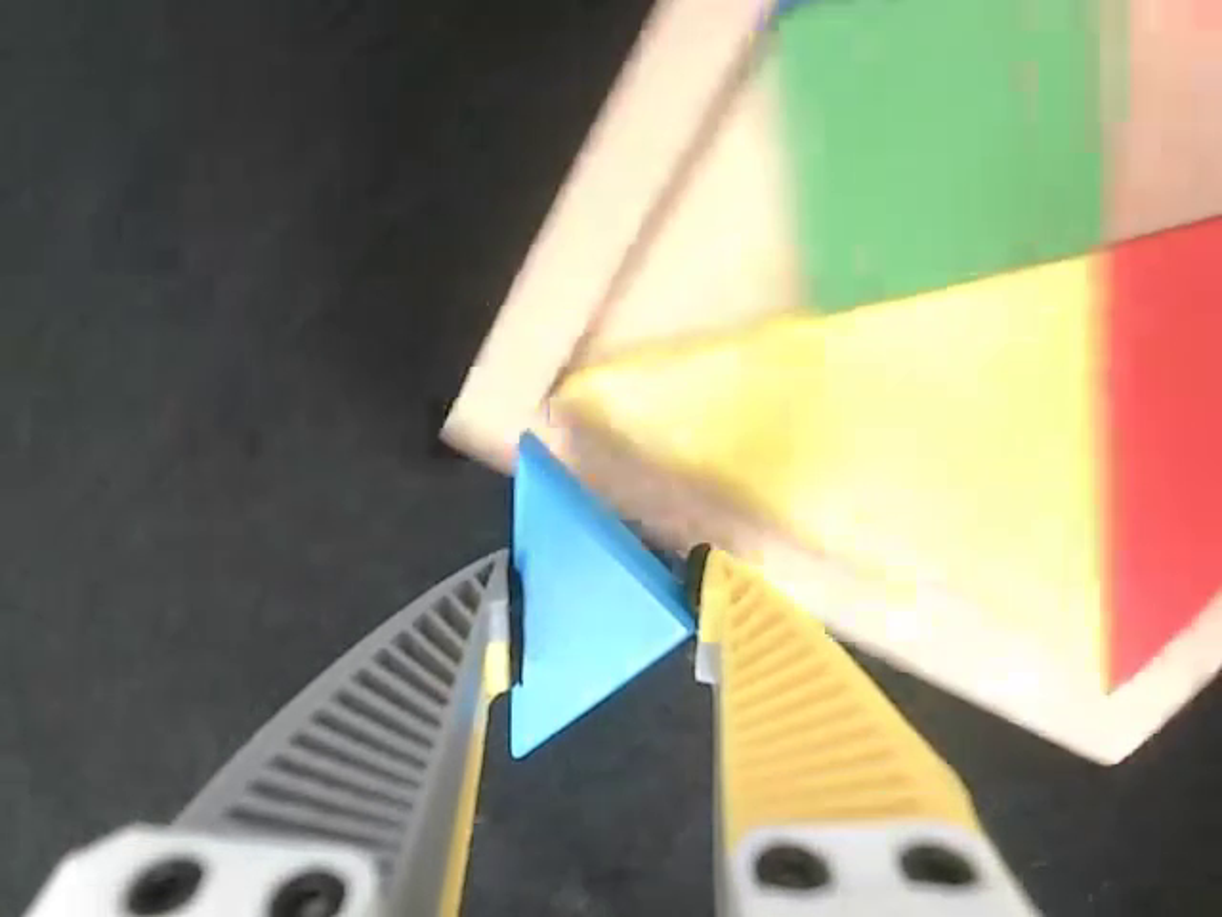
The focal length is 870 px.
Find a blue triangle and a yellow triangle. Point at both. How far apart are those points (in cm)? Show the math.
Blue triangle: pixel (604, 612), depth: about 11.7 cm
Yellow triangle: pixel (913, 434), depth: about 12.2 cm
Gap across the image: about 5.0 cm
Depth gap = 12.2 - 11.7 = 0.5 cm
Total distance = sqrt(gap across the image^2 + depth gap^2) = sqrt(5.0^2 + 0.5^2) = 5.0 cm
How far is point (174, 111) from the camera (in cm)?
10.9
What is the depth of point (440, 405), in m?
0.125
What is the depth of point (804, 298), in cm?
11.7
